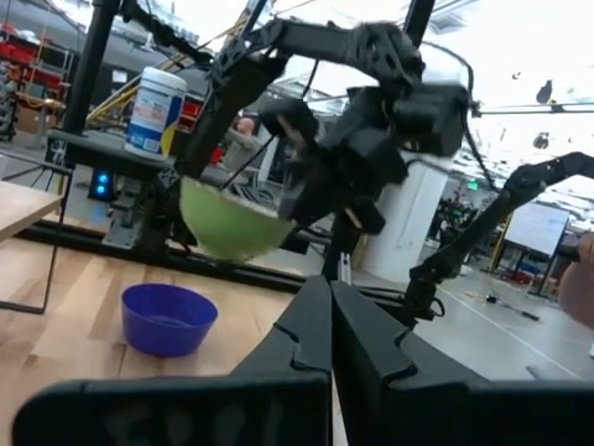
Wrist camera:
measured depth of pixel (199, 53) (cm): 126.9
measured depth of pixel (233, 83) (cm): 63.1
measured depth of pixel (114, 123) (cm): 124.2
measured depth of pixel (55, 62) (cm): 405.0
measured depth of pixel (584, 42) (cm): 393.8
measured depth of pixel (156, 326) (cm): 48.4
